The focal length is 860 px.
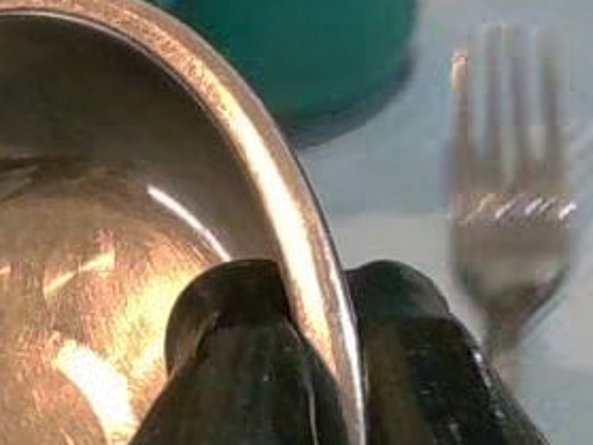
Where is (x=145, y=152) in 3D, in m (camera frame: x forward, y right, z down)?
(0.136, -0.024, -0.011)

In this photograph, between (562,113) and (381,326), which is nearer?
(381,326)

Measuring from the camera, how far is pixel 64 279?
0.144 m

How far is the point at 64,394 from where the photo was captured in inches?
5.27

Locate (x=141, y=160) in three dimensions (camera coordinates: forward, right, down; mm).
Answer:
(138, -25, -10)

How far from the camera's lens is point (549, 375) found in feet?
0.506

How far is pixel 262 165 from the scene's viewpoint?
0.289 ft

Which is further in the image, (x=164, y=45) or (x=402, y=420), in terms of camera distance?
(x=164, y=45)

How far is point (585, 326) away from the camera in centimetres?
16.0

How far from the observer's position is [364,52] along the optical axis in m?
0.215

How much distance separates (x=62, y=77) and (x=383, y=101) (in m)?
0.122

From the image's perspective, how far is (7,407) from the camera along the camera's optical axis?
0.139m

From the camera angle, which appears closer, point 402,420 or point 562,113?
point 402,420

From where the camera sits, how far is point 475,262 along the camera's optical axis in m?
0.177

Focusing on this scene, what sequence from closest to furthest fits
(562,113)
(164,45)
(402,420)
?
(402,420) < (164,45) < (562,113)

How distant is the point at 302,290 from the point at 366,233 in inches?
4.69

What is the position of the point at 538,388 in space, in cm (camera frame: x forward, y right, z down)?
(15.3, 4.2, 2.9)

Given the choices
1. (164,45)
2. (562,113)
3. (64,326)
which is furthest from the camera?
(562,113)

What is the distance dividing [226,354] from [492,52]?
0.632 ft

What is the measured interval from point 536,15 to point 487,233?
98 millimetres

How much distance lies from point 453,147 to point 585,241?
1.85 inches

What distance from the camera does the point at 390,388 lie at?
0.232 ft

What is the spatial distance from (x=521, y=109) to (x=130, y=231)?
11.6 cm
